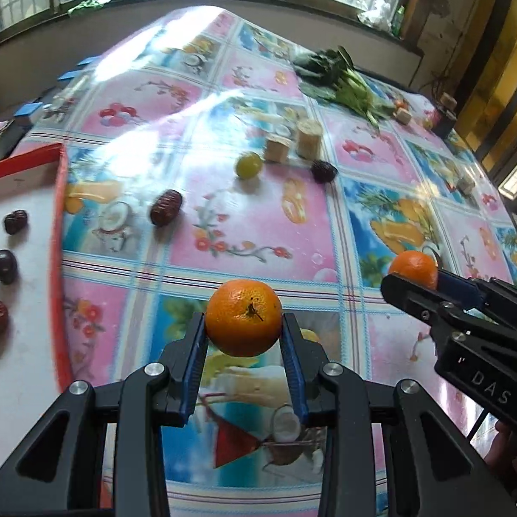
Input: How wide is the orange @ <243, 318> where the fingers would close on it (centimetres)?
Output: 3.2 cm, roughly.
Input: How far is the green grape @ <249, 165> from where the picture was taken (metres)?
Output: Estimated at 0.220 m.
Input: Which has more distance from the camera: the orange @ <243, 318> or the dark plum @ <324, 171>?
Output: The dark plum, I'd say.
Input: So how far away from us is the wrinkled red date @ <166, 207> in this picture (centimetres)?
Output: Around 18.5 cm.
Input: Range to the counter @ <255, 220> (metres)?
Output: 0.209 m or so.
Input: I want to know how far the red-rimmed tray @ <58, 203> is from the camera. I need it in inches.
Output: I'd estimate 6.2 in.
